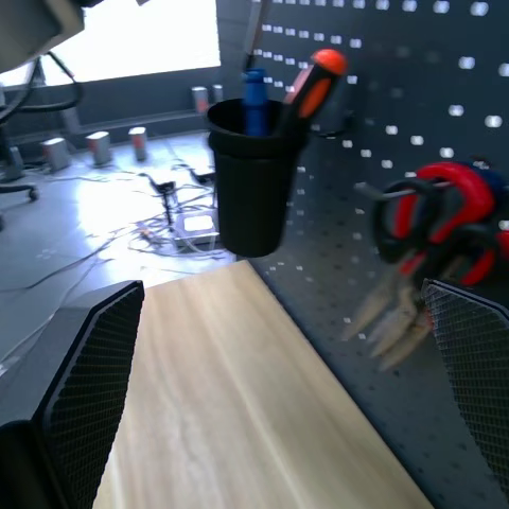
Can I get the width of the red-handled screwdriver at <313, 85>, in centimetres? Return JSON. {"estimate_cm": 2.3}
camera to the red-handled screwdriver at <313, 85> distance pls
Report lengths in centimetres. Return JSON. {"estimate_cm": 27.8}
